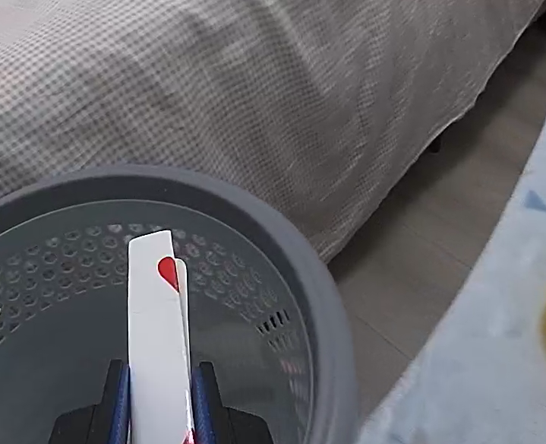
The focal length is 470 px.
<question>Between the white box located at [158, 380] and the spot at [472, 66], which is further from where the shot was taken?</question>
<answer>the spot at [472, 66]</answer>
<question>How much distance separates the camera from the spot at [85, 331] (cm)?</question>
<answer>32.1 cm</answer>
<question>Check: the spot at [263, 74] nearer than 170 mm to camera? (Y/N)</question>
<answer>N</answer>
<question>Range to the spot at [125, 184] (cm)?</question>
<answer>25.6 cm</answer>
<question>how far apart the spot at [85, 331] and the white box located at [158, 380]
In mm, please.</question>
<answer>242 mm</answer>
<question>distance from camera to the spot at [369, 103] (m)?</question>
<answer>0.556 m</answer>
